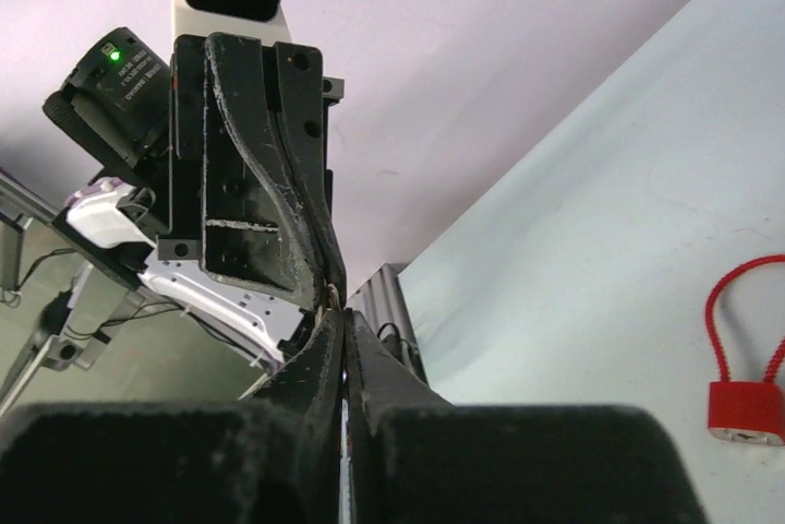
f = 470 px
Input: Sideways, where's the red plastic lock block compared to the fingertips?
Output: 23.1 cm to the right.
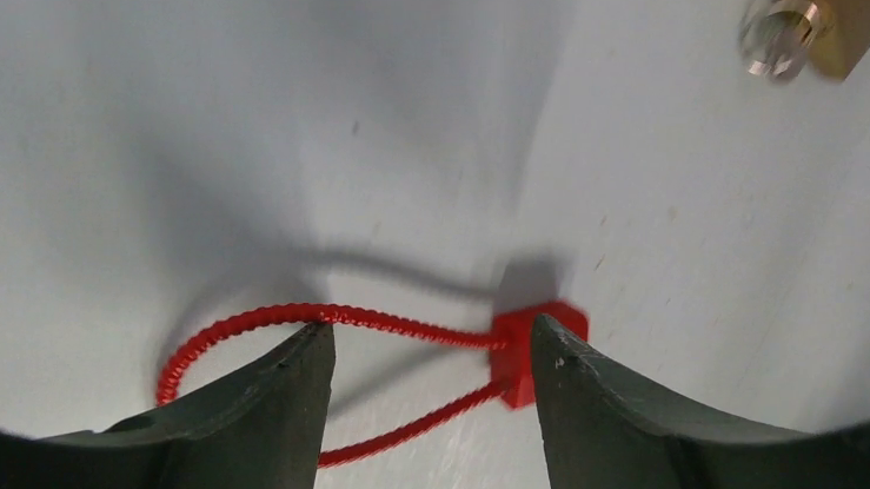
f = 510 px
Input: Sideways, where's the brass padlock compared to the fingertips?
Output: 13.5 cm to the right.
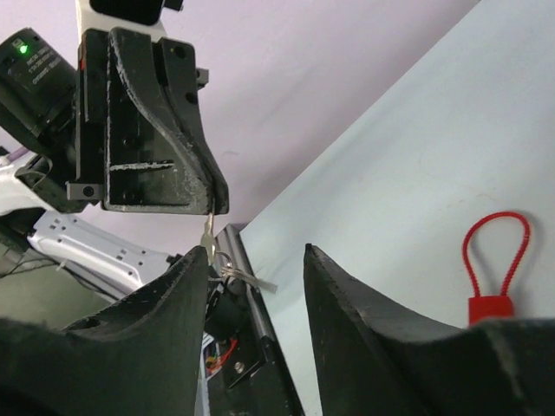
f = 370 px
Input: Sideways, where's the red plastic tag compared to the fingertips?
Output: 20.0 cm to the right.
